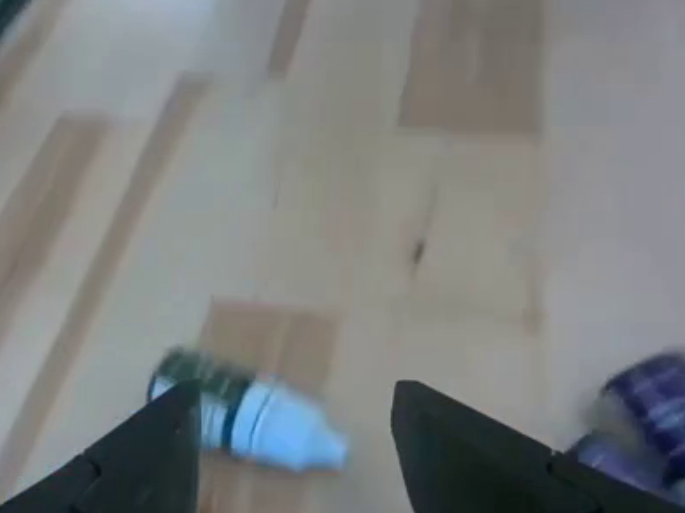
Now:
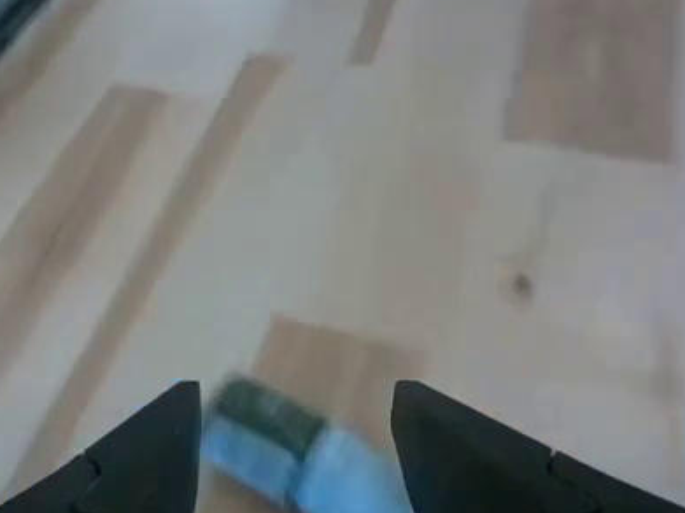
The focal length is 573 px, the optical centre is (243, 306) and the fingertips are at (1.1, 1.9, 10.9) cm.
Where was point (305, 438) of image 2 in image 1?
[239, 392]
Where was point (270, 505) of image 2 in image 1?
[214, 453]
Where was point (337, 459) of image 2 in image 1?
[267, 405]
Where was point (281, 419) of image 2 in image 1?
[218, 379]
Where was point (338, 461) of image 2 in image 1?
[268, 407]
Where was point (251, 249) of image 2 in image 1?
[190, 244]
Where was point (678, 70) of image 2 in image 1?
[545, 58]
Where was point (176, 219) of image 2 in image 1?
[124, 227]
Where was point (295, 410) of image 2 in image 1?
[230, 371]
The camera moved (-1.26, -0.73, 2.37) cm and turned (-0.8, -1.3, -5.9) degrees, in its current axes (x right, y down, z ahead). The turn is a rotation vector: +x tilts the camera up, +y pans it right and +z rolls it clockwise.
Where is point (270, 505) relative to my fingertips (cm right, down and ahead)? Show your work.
In image 1: (214, 453)
Lens distortion: small
Without the rotation = (214, 453) rotated by (0.8, 1.3, 5.9) degrees = (213, 441)
Disparity in y = 441 - 505 = -64 px
Pixels from centre = 441 - 306 = 135 px
Depth = (focal length * move down - pixels from centre * move ahead) / disparity = (573 * (-0.73) - 135 * 2.37) / (-64) = (-418.29 - 319.95) / (-64) = -738.24 / (-64) = 11.5 cm
Right of the camera = (x - centre x) * depth / focal length = (270 - 243) * 11.5 / 573 = 0.5 cm
Down from the camera = (y - centre y) * depth / focal length = (505 - 306) * 11.5 / 573 = 4.0 cm
Offset = (right, down, depth) - fingertips = (0.5, 4.0, 11.5) - (1.1, 1.9, 10.9) = (-0.6, 2.1, 0.6) cm
Is that point where the fingertips would close? no
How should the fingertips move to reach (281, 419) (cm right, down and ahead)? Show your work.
In image 1: (218, 379)
Lens distortion: small
Without the rotation = (218, 379) rotated by (0.8, 1.3, 5.9) degrees = (224, 369)
Disparity in x = 224 - 281 = -57 px
Pixels from centre = 224 - 243 = -19 px
Depth = (focal length * move right - pixels from centre * move ahead) / disparity = (573 * (-1.26) - (-19) * 2.37) / (-57) = (-721.98 - (-45.03)) / (-57) = -676.95 / (-57) = 11.9 cm
Right of the camera = (x - centre x) * depth / focal length = (281 - 243) * 11.9 / 573 = 0.8 cm
Down from the camera = (y - centre y) * depth / focal length = (419 - 306) * 11.9 / 573 = 2.3 cm
Offset = (right, down, depth) - fingertips = (0.8, 2.3, 11.9) - (1.1, 1.9, 10.9) = (-0.3, 0.4, 1.0) cm
Is that point where the fingertips would close? maybe
